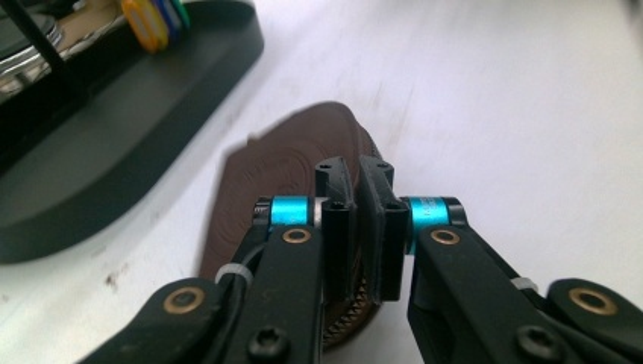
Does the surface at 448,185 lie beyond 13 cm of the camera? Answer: yes
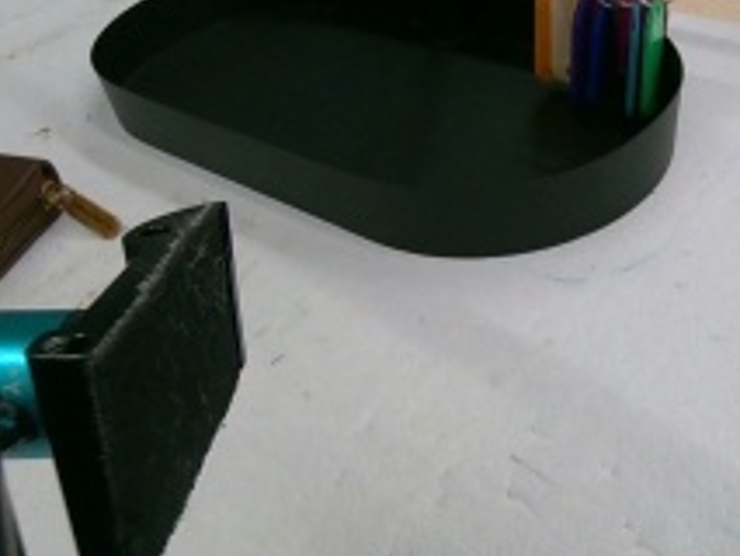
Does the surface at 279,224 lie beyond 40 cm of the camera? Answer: no
